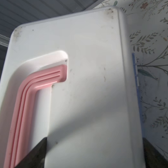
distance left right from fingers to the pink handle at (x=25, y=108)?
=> Left by 2.5 in.
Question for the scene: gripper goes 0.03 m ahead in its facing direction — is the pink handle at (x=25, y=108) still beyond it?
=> Nope.
